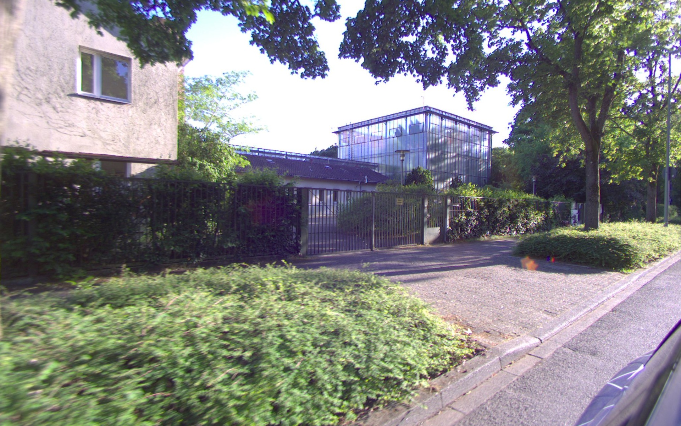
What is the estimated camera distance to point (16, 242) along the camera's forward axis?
5252 millimetres

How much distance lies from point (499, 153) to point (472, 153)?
15158mm

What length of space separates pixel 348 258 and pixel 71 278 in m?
5.45

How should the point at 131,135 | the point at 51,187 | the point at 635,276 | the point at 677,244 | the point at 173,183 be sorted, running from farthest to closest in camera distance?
1. the point at 677,244
2. the point at 131,135
3. the point at 635,276
4. the point at 173,183
5. the point at 51,187

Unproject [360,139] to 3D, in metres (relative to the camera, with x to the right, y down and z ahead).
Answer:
(3.26, -8.76, 45.97)

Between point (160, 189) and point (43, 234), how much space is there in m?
1.84

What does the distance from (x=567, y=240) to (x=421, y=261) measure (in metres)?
4.11

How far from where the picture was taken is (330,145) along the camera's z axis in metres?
73.2

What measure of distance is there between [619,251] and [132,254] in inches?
429

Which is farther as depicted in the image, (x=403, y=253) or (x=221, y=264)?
(x=403, y=253)

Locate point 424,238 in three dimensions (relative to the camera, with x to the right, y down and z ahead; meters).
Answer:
(2.96, 0.95, 11.85)

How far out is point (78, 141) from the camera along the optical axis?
10.1 m

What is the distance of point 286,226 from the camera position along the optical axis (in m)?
8.37

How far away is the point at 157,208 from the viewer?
661 centimetres

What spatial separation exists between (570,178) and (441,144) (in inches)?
609

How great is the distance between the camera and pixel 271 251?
26.7 ft

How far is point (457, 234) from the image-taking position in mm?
13021

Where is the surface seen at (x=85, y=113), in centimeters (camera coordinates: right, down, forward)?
(-724, -265, 1019)

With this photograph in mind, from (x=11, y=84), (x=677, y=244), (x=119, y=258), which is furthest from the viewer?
(x=677, y=244)

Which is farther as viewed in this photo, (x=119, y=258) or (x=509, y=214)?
(x=509, y=214)

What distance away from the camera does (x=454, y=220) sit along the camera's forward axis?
43.3ft

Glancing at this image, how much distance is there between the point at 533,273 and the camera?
7495 millimetres

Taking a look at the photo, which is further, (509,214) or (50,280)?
(509,214)
